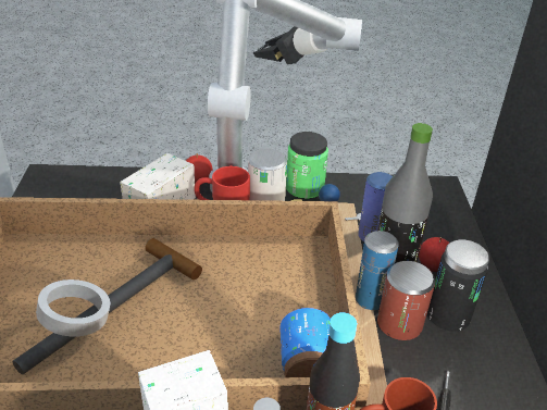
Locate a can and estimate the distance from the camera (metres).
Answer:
[406,300], 0.897 metres

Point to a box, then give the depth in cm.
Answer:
[161, 181], 113.8 cm

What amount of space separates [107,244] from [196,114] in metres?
1.732

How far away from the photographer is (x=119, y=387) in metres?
0.784

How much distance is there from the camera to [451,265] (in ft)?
2.957

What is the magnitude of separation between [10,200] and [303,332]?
574 mm

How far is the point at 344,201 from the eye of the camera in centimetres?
124.3

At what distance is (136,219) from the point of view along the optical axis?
1112mm

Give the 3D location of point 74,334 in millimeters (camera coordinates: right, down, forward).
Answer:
(-281, 183, 883)

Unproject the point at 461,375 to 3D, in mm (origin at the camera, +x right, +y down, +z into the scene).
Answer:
(284, 258, 903)

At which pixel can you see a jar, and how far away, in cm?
[302, 340], 84.6 cm

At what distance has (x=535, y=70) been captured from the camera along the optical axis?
3.581 ft

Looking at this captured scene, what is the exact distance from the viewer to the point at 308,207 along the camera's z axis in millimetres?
1106

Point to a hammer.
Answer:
[115, 299]

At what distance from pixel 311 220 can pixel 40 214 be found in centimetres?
47.7

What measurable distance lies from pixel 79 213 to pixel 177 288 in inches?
9.11

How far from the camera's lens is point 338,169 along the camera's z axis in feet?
8.105

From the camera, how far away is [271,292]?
3.368 feet
